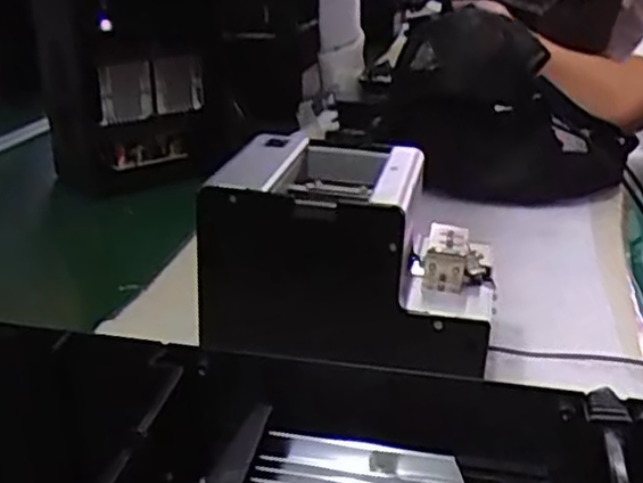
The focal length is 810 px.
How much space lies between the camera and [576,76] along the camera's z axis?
1.174 m

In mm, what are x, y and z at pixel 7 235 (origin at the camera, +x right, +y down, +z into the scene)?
(-448, -9, 1167)

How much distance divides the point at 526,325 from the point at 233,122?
2.054 feet

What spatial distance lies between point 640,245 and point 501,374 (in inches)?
13.02

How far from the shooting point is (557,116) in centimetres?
90.6

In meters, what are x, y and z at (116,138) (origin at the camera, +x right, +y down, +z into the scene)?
(-0.254, -0.128, 1.013)

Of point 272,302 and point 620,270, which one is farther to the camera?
point 620,270

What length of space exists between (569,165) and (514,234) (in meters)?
0.173

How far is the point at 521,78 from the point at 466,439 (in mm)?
637

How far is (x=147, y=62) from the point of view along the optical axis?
37.70 inches

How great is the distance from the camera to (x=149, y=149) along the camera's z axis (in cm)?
103.9

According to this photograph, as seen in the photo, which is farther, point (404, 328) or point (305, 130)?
point (305, 130)

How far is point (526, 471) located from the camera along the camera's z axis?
306 mm

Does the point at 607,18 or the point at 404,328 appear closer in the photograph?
the point at 404,328

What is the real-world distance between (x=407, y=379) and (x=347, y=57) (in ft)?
3.277

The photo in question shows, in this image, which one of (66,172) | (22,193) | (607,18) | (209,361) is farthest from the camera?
(607,18)

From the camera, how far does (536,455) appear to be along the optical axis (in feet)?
1.009

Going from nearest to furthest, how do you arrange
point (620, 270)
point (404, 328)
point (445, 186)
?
point (404, 328), point (620, 270), point (445, 186)

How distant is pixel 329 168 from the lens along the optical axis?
0.583 m

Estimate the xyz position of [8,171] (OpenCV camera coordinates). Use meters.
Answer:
(-0.417, -0.093, 1.089)

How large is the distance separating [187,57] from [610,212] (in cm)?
53.4

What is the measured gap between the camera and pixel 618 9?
152.8 cm

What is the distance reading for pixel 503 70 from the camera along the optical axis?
0.898 m
